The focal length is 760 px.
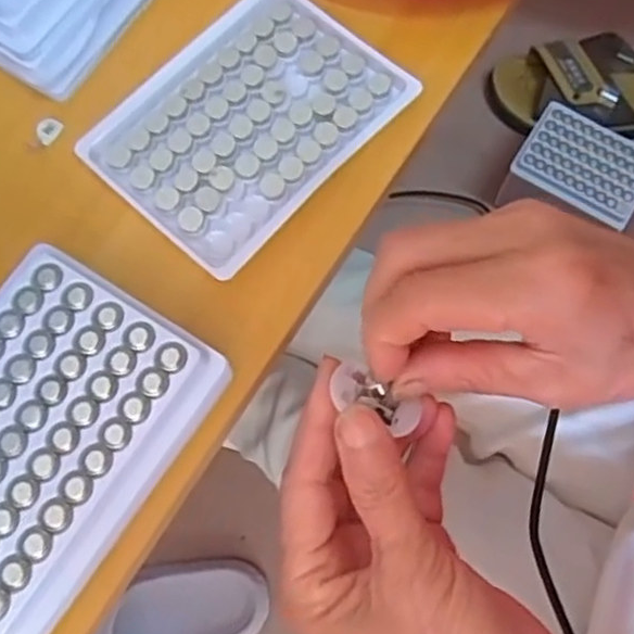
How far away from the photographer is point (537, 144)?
77.1cm

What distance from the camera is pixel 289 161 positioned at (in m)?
0.334

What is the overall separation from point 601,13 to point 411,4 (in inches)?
27.86

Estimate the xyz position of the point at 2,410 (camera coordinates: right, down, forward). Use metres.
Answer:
(-0.118, 0.035, 0.292)

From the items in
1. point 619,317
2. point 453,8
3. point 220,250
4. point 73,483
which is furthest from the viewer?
point 453,8

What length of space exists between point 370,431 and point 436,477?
1.98 inches

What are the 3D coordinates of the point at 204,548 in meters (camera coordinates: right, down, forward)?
(-0.113, 0.234, 0.777)

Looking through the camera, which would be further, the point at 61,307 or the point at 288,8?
the point at 288,8

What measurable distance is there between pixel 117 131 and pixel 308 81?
90 mm

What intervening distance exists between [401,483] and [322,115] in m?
0.180

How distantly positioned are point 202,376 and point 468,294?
0.392 ft

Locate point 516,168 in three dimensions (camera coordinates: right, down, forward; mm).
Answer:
(206, -154, 775)

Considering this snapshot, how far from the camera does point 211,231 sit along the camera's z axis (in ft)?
1.085

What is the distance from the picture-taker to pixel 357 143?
0.341 m

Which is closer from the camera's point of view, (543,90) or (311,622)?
(311,622)

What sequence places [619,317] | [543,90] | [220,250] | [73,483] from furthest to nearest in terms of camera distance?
[543,90] → [220,250] → [73,483] → [619,317]

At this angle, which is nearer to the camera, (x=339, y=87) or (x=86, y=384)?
(x=86, y=384)

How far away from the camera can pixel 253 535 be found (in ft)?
2.563

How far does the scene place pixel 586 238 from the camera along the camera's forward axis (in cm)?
22.5

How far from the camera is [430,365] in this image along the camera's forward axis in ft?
0.823

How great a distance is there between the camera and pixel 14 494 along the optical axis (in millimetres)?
281

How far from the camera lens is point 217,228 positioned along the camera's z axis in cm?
33.1
